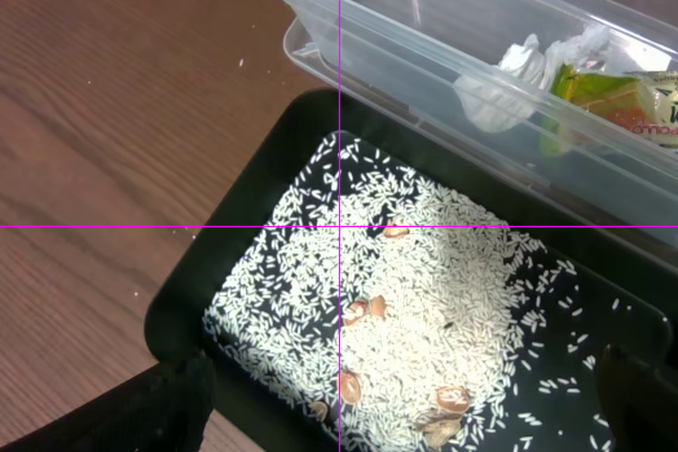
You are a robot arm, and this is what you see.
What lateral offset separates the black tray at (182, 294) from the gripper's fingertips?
left 0.13 m
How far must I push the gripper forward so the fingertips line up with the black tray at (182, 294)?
approximately 0.14 m
